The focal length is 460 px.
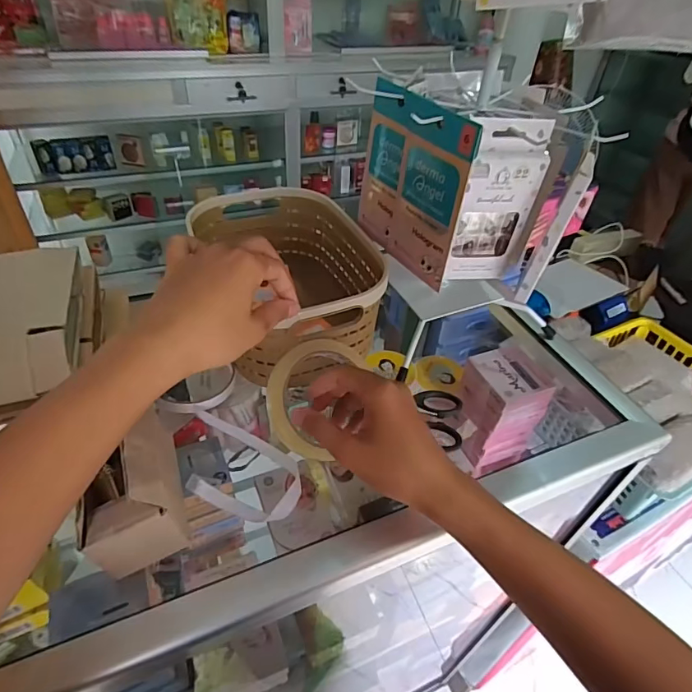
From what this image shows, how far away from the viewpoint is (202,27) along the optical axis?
5.168 feet

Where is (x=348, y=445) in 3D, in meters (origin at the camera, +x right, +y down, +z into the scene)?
(0.001, 0.068, 0.314)

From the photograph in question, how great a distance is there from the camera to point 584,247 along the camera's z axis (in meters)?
1.071

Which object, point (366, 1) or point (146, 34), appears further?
point (366, 1)

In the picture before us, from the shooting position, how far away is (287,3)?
158.1 centimetres

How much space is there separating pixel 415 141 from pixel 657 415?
489 mm

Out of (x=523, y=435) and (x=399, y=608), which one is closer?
(x=523, y=435)

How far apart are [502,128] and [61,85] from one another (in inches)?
65.37

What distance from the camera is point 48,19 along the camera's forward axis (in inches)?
60.91

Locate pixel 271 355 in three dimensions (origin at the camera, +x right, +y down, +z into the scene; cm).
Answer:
(-6.6, 0.8, 40.7)

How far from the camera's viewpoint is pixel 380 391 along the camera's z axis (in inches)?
12.67

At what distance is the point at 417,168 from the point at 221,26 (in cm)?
161.4

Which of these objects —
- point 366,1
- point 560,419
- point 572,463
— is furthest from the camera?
point 366,1

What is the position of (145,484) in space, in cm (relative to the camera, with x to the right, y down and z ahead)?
(-12.2, 8.4, 28.1)

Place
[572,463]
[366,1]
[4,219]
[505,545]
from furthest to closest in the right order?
[366,1] > [4,219] > [572,463] > [505,545]

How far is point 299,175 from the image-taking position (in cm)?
176.2

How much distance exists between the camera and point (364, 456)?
309 millimetres

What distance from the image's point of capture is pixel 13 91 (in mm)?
1373

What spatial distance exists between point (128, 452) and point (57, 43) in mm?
1911

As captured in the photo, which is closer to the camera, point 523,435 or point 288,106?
point 523,435

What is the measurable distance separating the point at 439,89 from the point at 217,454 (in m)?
0.428

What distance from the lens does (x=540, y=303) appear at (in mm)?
837

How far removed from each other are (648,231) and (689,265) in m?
1.183
